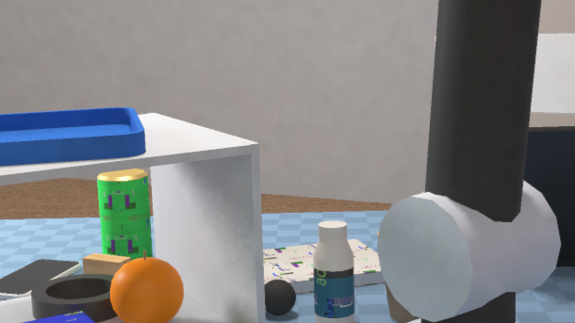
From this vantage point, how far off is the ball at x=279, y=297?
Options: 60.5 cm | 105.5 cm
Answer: 105.5 cm
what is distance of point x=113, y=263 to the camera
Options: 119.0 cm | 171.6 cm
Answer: 119.0 cm
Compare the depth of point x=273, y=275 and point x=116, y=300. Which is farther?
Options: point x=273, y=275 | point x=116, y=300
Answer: point x=273, y=275
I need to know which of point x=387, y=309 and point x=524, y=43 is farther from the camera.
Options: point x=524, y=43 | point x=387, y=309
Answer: point x=387, y=309
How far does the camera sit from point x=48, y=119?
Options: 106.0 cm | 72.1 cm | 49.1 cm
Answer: 106.0 cm
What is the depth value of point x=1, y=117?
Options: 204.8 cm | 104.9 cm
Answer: 104.9 cm
